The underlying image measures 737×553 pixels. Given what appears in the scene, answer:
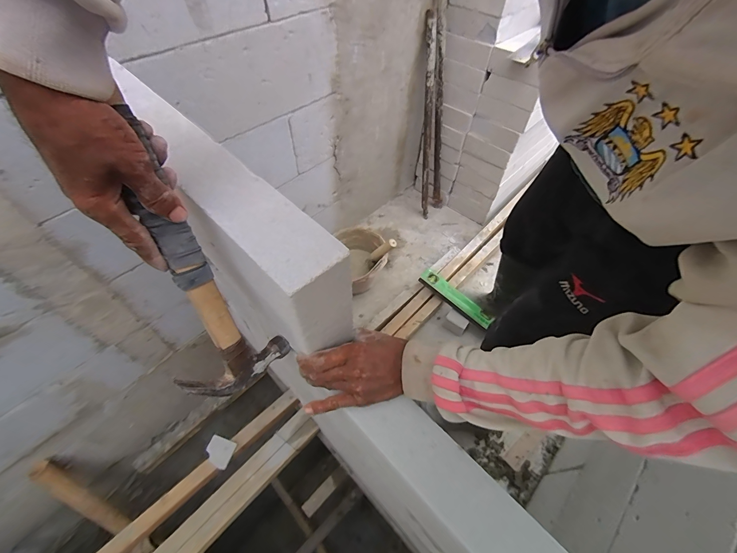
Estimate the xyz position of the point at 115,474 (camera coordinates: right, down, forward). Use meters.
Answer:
(-0.967, 0.757, 1.240)

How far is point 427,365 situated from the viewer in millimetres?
384

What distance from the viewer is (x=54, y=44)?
0.195 metres

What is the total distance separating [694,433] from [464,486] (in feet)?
0.755

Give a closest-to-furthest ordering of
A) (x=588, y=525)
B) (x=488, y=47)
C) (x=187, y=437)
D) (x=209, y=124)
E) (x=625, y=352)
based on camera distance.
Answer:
1. (x=625, y=352)
2. (x=588, y=525)
3. (x=209, y=124)
4. (x=488, y=47)
5. (x=187, y=437)

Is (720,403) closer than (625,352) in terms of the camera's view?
Yes

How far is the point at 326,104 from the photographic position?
96.1cm

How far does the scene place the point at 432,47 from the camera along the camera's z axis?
1.087 meters

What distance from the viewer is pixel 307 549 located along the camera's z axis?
2.041 m

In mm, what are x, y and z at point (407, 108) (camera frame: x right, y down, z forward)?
(152, -649, 1256)

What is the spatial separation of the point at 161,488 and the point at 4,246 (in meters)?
1.482

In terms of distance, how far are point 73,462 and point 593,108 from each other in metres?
1.558

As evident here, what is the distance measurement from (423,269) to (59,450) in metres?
1.351

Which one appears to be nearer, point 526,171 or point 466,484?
point 466,484

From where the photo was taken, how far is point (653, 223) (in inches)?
7.71

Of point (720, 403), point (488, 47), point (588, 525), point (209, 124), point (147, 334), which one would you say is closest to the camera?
point (720, 403)

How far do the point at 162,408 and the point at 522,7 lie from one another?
187.9cm

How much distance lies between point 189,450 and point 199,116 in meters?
1.644

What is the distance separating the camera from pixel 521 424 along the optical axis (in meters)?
0.335

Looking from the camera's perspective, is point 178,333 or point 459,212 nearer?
point 178,333

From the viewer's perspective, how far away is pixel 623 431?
25.6cm

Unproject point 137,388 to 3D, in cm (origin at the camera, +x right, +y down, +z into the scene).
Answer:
(-77.8, 37.5, 109.2)

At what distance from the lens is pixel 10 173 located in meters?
0.551
